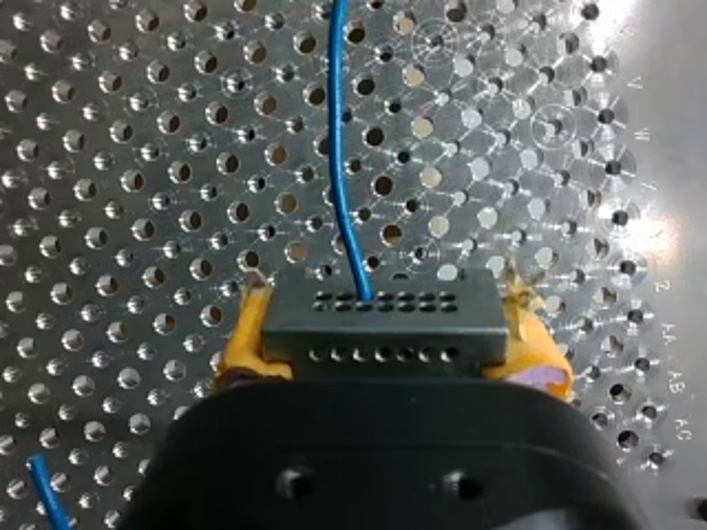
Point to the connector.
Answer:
(381, 321)

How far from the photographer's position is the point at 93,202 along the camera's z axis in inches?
10.92

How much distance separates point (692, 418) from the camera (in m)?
0.264

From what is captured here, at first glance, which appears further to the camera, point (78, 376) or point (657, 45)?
point (78, 376)

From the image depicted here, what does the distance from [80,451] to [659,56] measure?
0.288 m

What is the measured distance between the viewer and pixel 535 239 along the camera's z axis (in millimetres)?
263

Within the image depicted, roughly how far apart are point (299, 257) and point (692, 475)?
185 mm

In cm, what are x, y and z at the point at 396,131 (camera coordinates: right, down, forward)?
(1.7, -5.3, 26.3)

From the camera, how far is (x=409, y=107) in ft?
0.858

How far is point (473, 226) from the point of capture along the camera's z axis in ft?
0.867

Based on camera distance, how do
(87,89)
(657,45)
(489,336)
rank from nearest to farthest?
(489,336), (657,45), (87,89)

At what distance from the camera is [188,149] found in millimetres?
272

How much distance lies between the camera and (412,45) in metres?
0.259

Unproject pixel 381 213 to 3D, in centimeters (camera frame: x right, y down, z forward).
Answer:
(1.1, -2.1, 26.7)

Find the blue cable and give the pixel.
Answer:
[339, 142]

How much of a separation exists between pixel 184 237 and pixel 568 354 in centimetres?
16.5

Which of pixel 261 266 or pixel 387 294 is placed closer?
pixel 387 294

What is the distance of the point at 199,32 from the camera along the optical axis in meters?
0.266

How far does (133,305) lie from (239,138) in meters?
0.084
